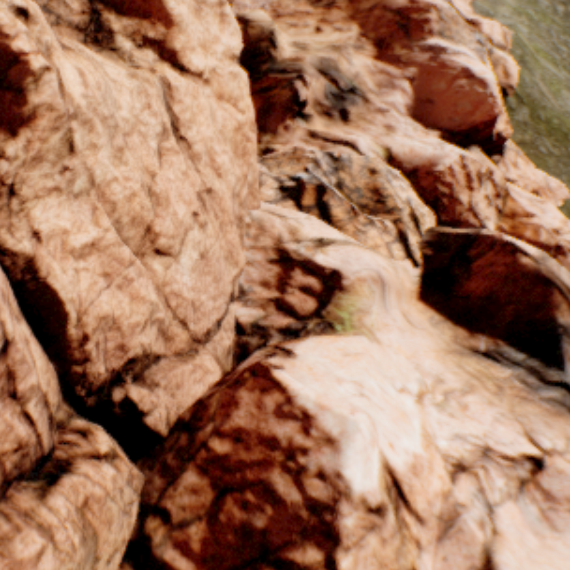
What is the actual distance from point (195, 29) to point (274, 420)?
6.08 metres

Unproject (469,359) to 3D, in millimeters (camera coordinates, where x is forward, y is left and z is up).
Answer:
(10847, -2851, -1113)

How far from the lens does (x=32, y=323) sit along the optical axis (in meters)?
6.28

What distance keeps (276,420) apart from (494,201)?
11.3 metres

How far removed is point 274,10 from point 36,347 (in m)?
14.8

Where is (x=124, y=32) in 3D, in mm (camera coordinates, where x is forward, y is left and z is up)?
(8224, 2352, 3735)

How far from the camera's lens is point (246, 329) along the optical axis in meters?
9.36

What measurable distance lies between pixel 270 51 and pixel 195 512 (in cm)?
1175

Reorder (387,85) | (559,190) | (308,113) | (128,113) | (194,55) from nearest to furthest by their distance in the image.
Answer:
(128,113)
(194,55)
(308,113)
(387,85)
(559,190)

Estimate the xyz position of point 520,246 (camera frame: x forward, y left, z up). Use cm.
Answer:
(1199, -409, 80)

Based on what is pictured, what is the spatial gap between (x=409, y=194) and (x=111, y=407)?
885 cm

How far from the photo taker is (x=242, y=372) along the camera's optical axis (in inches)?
307

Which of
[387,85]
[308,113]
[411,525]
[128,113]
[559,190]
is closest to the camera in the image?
[411,525]

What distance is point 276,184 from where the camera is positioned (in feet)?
39.1

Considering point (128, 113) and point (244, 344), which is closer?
point (128, 113)

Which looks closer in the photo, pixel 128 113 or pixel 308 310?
pixel 128 113

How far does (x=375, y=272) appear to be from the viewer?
1025cm

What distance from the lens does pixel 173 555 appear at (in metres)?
6.40

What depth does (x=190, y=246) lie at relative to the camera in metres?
8.45

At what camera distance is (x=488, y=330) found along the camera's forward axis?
11.6 metres

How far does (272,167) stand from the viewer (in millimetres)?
12633

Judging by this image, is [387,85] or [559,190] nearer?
[387,85]

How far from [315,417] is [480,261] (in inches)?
249
